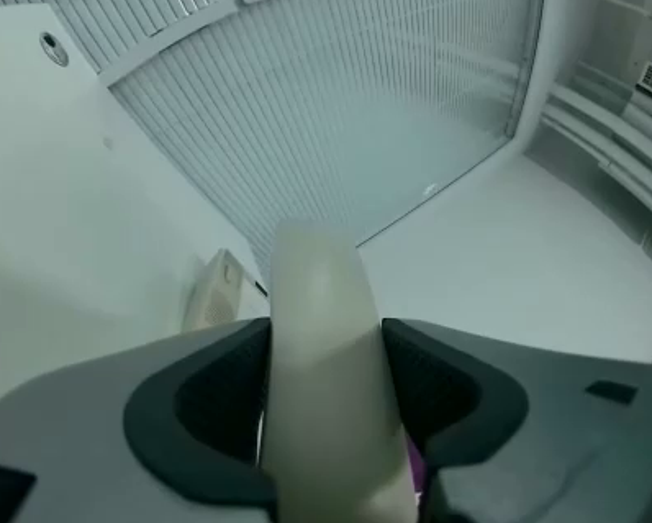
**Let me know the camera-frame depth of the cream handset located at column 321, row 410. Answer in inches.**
Maybe 3.4 inches.

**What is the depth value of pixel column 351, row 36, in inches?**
About 17.7 inches.

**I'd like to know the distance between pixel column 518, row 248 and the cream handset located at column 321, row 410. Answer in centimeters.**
That's roughly 151.5 centimeters.

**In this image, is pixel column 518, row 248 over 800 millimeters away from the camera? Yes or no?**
yes

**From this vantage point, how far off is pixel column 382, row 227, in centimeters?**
The depth is 128.3 centimeters.

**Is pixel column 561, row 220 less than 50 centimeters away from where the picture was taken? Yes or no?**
no

